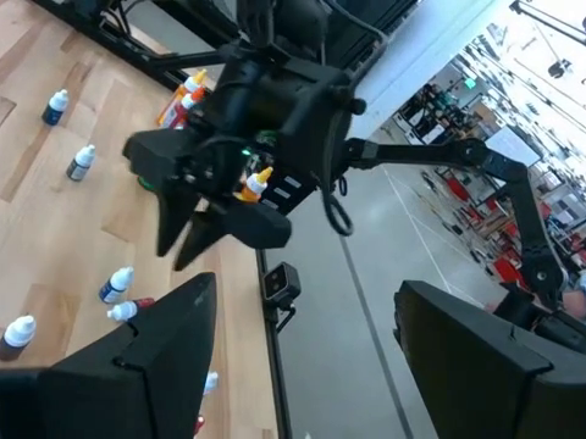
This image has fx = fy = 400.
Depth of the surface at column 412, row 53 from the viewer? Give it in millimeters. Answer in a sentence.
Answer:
From the lens, the surface at column 412, row 53 is about 3488 millimeters away.
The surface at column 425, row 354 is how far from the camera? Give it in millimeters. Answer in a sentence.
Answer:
Relative to the camera, the surface at column 425, row 354 sits at a depth of 90 millimeters.
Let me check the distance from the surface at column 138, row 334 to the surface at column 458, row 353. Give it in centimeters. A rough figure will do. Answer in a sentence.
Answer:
Measured point to point, the surface at column 138, row 334 and the surface at column 458, row 353 are 6 centimeters apart.
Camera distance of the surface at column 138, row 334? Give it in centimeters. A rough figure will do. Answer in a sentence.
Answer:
The surface at column 138, row 334 sits 7 centimeters from the camera.
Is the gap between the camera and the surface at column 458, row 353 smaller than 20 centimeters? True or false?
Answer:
true
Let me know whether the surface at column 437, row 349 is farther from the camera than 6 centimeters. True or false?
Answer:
true
